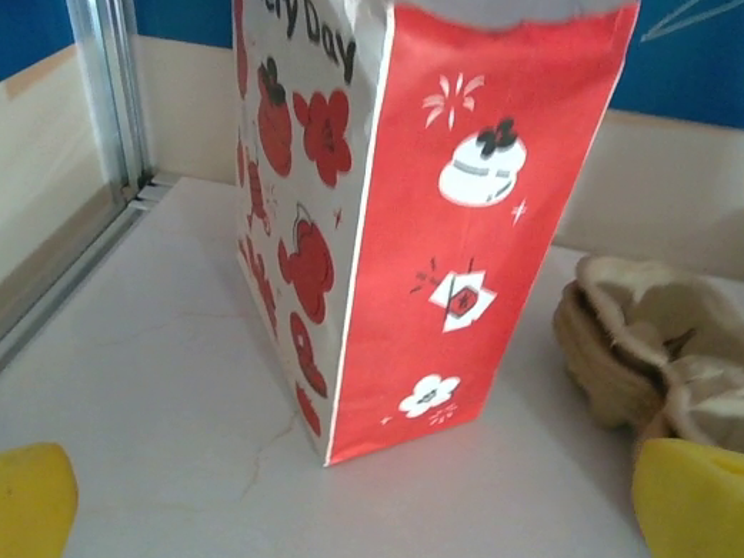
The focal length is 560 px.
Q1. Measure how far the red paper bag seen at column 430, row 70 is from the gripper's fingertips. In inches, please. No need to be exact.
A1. 5 inches

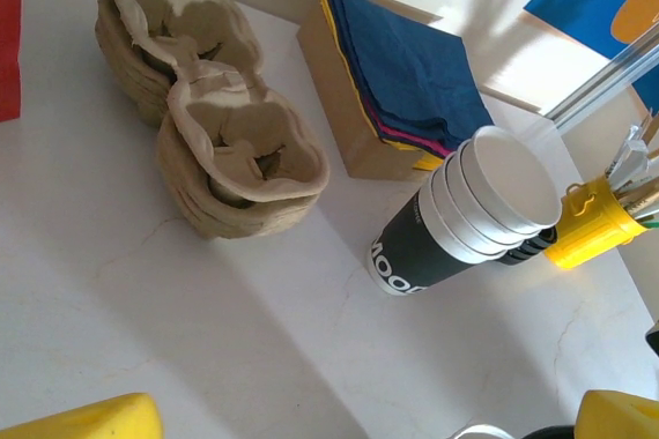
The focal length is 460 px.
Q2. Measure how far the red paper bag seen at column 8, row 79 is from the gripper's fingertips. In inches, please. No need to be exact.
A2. 12 inches

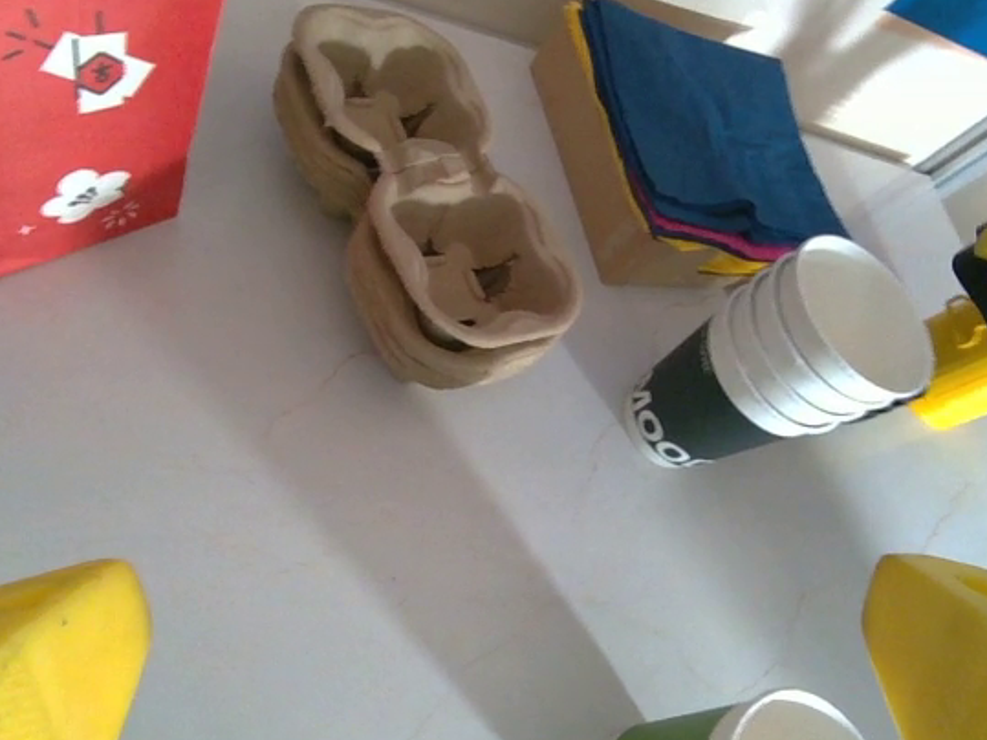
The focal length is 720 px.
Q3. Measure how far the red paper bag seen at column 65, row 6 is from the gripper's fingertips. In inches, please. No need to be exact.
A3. 9 inches

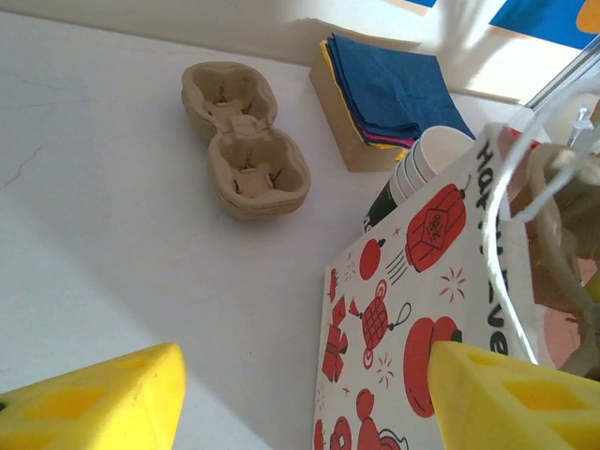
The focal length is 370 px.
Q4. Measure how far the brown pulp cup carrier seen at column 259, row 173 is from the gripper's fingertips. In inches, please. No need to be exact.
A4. 14 inches

